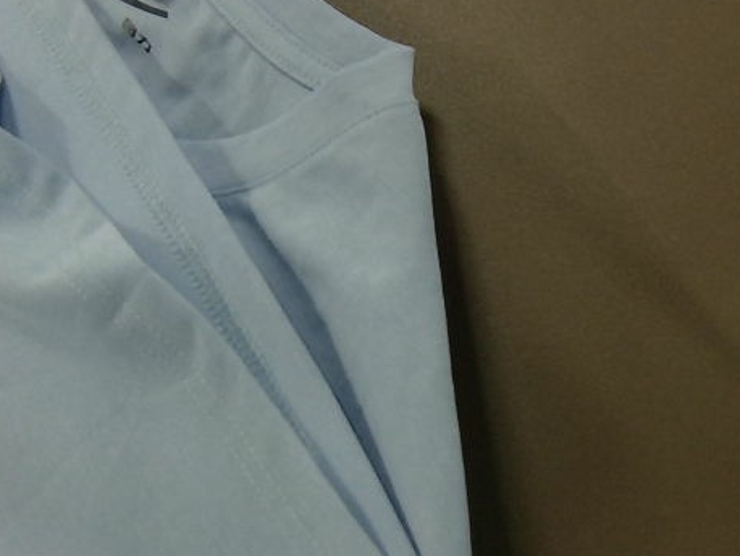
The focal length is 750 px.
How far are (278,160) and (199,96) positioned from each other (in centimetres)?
3.9

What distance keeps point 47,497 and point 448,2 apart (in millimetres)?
191

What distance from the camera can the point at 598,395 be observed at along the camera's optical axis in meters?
0.20

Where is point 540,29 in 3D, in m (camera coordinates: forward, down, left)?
(0.224, -0.075, -0.052)

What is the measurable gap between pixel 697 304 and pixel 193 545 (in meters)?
0.15

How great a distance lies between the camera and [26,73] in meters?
0.25

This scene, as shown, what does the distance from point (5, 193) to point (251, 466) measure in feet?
0.40

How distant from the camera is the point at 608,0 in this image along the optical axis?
22.0cm

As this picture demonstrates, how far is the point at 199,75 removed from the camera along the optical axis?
243mm

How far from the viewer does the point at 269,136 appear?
229 mm

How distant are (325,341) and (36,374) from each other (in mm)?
94

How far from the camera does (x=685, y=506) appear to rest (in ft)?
0.64

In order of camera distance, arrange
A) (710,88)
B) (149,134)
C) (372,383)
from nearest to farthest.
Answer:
(372,383), (710,88), (149,134)

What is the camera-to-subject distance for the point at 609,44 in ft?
0.72

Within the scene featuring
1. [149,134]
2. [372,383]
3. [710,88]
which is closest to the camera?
[372,383]

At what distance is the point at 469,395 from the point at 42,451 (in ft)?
0.41

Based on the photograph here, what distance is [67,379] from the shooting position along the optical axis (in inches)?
8.93

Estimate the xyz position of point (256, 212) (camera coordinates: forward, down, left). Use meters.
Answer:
(0.223, -0.019, 0.034)

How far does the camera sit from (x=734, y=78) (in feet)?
0.68

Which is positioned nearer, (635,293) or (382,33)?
(635,293)

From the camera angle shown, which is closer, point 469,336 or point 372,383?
point 372,383

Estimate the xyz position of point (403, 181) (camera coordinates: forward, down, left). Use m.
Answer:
(0.207, -0.027, -0.009)

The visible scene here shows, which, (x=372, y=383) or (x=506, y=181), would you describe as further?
(x=506, y=181)
